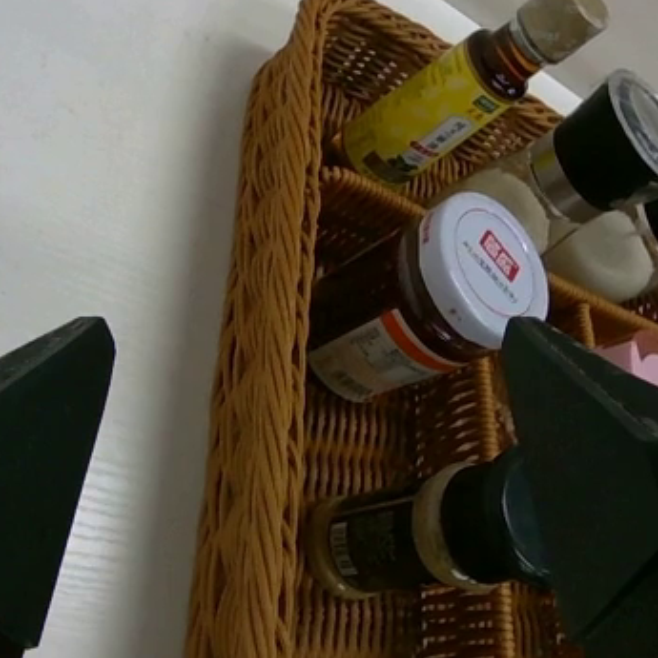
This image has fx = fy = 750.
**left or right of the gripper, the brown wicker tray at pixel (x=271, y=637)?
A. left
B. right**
A

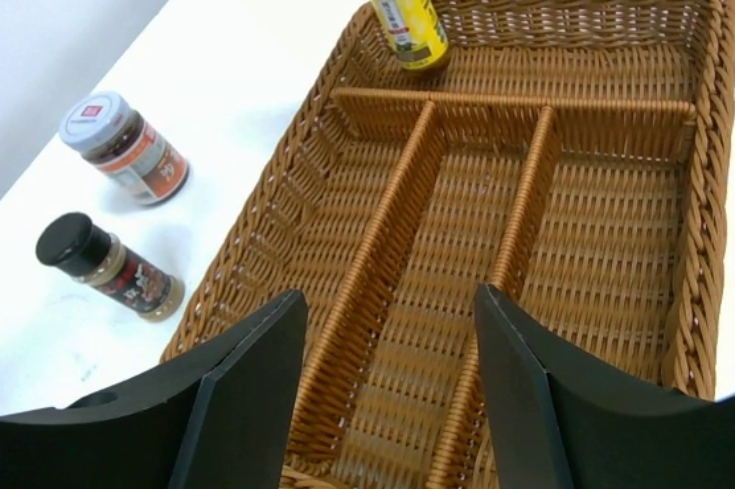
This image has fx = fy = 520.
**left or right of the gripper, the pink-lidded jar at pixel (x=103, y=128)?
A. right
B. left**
B

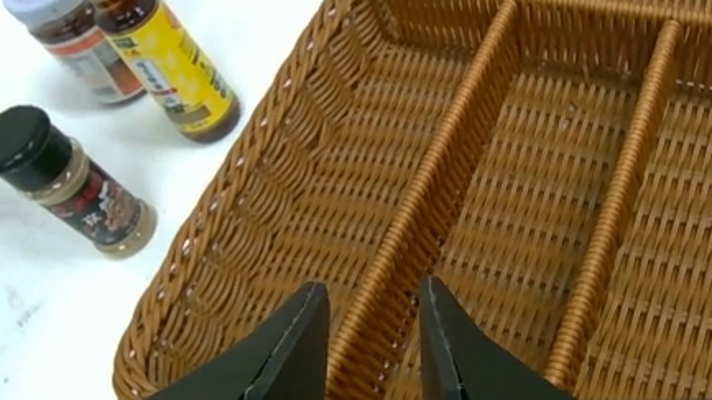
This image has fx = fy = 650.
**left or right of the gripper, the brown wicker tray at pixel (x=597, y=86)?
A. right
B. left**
A

